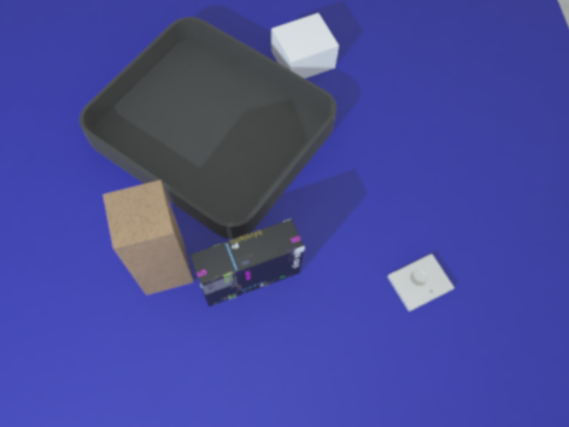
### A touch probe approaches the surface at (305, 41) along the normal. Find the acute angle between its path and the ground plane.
Approx. 90 degrees

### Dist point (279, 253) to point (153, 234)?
Approx. 14.8 cm

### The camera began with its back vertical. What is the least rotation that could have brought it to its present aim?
Approx. 65 degrees

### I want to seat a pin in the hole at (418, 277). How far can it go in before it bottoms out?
Approx. 0.6 cm

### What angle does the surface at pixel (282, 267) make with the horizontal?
Approx. 90 degrees

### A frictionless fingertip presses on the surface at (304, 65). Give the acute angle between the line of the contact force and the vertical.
Approx. 90 degrees

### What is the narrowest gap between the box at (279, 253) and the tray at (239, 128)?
Approx. 3.6 cm

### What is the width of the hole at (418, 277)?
Approx. 2.2 cm

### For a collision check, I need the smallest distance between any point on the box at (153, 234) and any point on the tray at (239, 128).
Approx. 3.3 cm

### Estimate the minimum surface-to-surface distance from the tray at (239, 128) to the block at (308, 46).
Approx. 0.8 cm

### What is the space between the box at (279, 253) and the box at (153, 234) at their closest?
Approx. 0.8 cm

